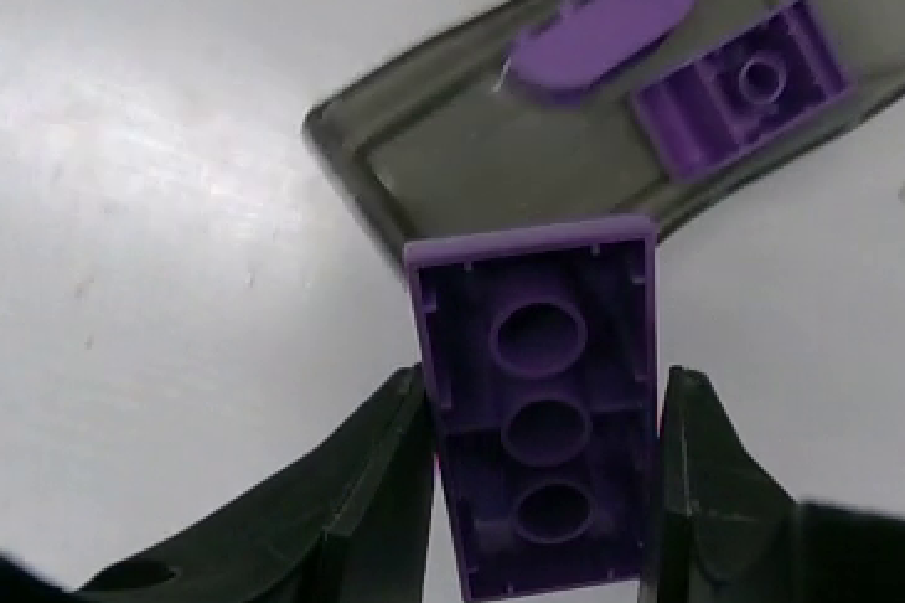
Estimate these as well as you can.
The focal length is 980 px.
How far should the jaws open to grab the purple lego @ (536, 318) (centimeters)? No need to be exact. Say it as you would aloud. three centimetres
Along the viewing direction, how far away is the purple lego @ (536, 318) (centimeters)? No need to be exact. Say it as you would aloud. fourteen centimetres
